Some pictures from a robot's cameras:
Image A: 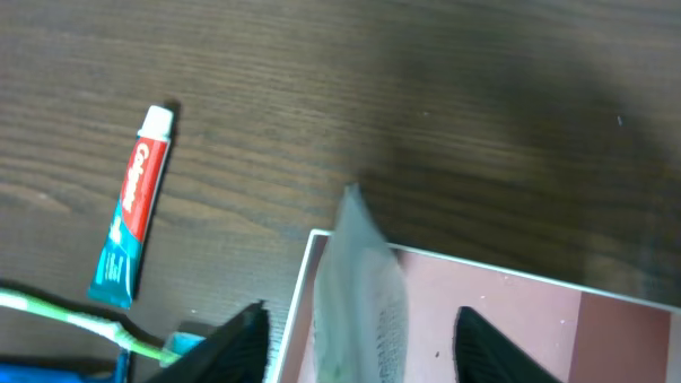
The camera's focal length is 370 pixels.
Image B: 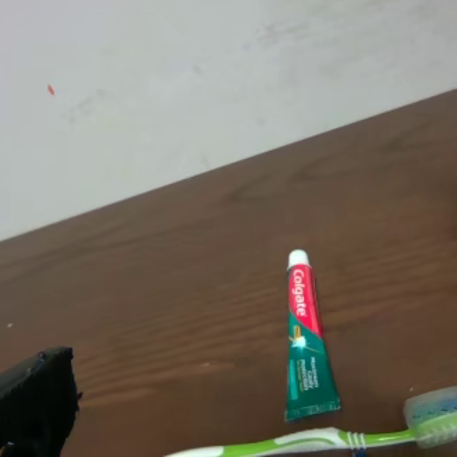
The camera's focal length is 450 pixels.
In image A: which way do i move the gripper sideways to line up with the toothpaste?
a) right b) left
b
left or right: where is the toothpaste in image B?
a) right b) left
a
